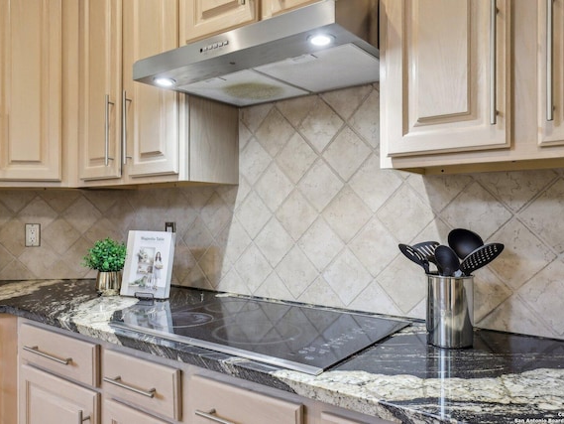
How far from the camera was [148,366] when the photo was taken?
1301 millimetres

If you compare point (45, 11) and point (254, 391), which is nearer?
point (254, 391)

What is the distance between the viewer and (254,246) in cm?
190

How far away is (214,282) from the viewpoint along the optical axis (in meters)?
2.04

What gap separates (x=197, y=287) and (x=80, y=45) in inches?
48.5

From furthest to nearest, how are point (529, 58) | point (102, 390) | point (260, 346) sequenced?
point (102, 390) → point (260, 346) → point (529, 58)

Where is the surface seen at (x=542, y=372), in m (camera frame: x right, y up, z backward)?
(0.59, -0.36, -1.01)

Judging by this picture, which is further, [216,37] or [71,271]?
[71,271]

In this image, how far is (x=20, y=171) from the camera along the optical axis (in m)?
2.00

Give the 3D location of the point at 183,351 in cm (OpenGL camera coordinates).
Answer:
(-26, -37, -118)

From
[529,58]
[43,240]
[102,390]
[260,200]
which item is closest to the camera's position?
[529,58]

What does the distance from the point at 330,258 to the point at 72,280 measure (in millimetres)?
1489

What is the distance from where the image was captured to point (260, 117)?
6.20 feet

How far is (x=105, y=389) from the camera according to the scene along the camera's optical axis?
1433mm

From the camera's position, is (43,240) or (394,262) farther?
(43,240)

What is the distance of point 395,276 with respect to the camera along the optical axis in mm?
1522

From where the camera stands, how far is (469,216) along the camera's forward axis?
139 cm

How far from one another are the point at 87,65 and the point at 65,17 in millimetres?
284

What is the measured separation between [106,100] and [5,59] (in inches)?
22.1

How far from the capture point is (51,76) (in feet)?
6.69

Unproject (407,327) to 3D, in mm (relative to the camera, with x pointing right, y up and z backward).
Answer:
(397, -363, -1408)

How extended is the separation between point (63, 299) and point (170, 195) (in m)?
0.67

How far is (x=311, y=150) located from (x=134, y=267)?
901 millimetres
